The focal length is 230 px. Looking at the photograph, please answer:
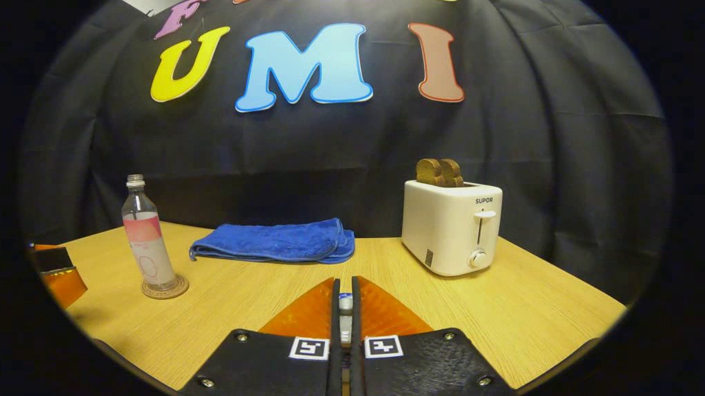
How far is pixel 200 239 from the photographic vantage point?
15.31 inches

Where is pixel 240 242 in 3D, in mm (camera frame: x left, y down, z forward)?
(239, 113, 420)

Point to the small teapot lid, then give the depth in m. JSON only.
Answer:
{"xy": [345, 303], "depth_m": 0.113}

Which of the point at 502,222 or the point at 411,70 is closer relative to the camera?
the point at 411,70

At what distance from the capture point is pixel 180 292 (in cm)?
22.9

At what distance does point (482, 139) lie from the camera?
1.727ft

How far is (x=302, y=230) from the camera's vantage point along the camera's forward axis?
1.670 feet

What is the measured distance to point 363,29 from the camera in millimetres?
451

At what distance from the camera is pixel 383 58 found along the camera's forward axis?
46.9 centimetres

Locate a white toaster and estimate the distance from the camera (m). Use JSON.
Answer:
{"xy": [452, 226], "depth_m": 0.306}

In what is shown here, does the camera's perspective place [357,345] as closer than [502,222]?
Yes

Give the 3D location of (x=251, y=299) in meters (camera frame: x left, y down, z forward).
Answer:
(0.145, 0.172, 0.264)

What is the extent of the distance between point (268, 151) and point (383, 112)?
0.31 metres

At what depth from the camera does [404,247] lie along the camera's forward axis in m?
0.49

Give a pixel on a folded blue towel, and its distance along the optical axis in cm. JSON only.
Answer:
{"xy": [275, 242], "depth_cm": 43.3}

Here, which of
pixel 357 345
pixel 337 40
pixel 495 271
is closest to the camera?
pixel 357 345

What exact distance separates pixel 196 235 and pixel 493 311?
0.69 meters

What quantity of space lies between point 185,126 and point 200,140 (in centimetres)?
8.0

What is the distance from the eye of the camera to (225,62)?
17.24 inches

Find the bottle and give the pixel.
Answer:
[144, 241]

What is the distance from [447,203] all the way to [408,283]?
0.519 feet
